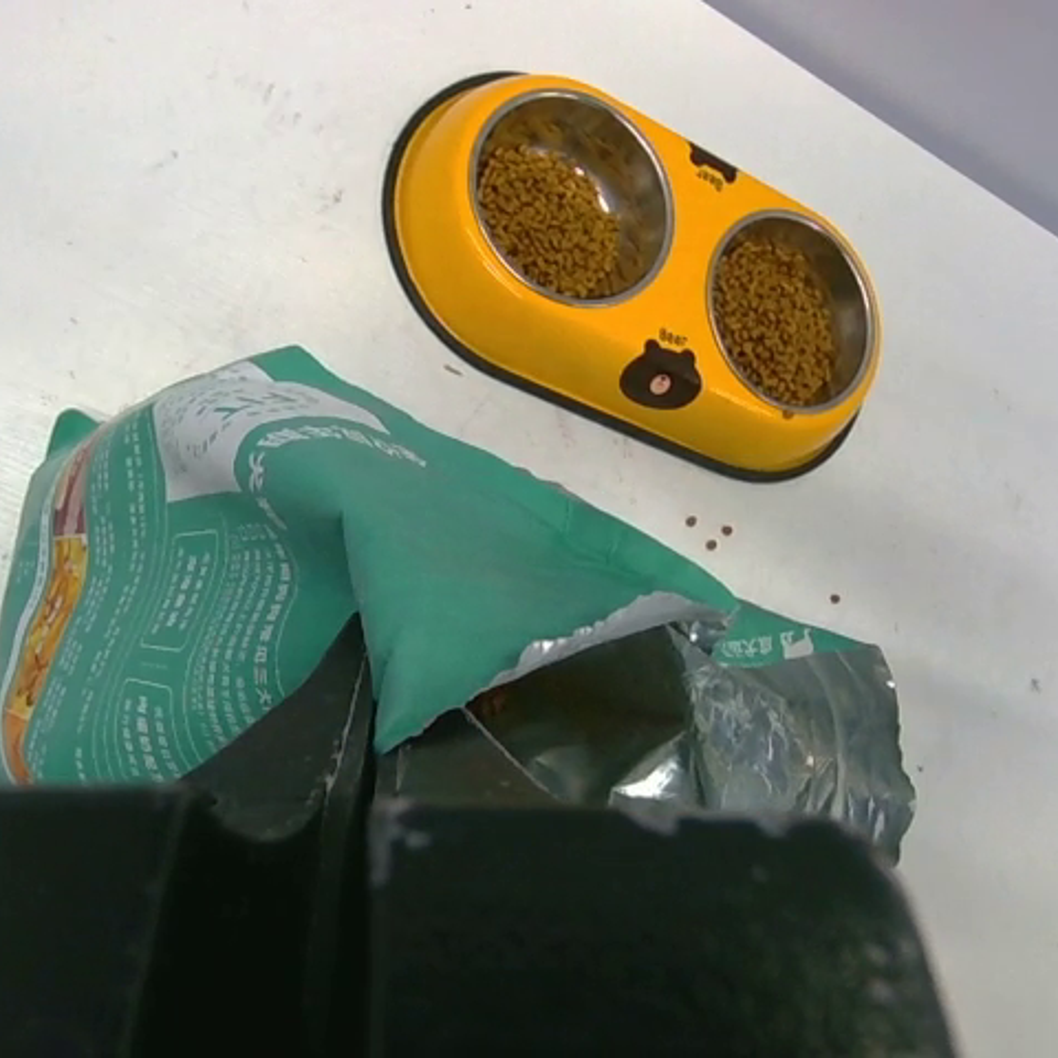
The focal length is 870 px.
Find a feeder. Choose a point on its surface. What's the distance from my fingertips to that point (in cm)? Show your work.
Where the fingertips would meet: pixel (391, 639), depth ≈ 14.9 cm
Feeder: pixel (633, 353), depth ≈ 53.0 cm
Ahead = object depth - fingertip depth = 53.0 - 14.9 = 38.1 cm
Right of the fingertips ≈ 13.5 cm
Down from the fingertips ≈ -13.0 cm
Straight-line distance = √(ahead² + right² + down²) = √(38.1² + 13.5² + (-13.0)²) = 42.5 cm
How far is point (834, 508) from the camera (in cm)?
62.2
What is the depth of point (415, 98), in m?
0.547
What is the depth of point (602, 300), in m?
0.524
